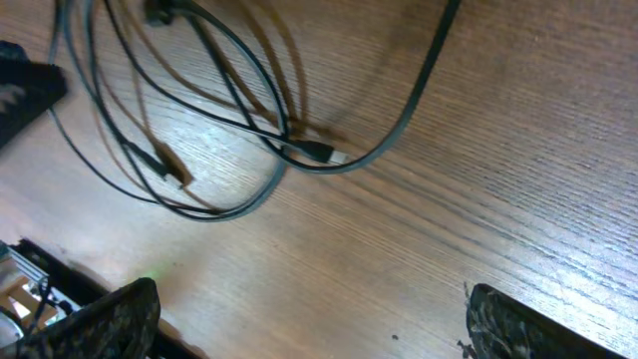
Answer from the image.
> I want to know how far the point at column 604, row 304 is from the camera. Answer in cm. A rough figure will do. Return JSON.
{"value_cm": 15}
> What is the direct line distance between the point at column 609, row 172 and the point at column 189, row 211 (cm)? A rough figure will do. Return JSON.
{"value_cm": 26}
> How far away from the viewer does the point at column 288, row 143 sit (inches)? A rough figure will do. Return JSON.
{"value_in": 7}
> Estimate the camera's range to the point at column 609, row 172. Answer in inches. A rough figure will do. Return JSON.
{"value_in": 5}
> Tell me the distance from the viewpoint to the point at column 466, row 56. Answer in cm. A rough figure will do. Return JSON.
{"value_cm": 13}
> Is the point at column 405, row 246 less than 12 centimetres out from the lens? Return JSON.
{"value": false}
